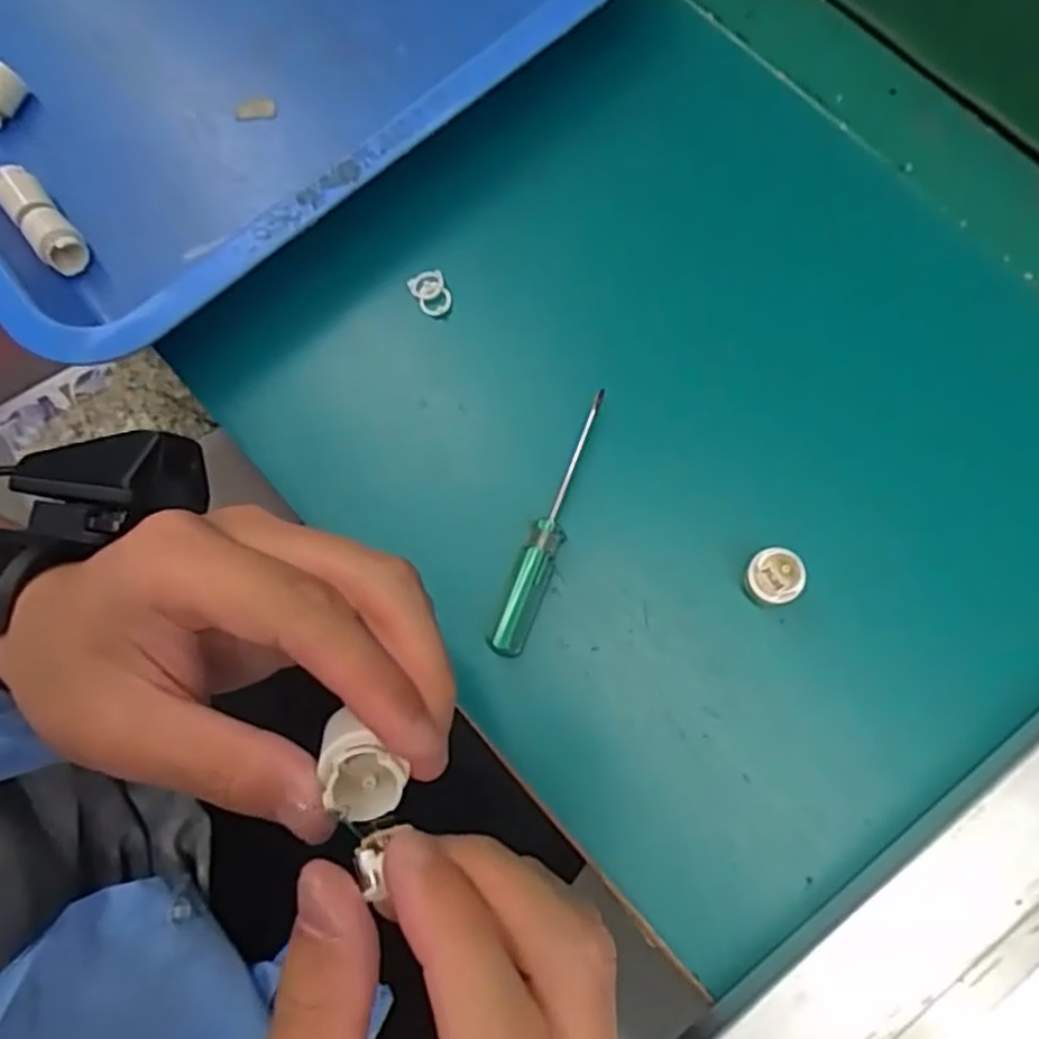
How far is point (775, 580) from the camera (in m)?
0.303
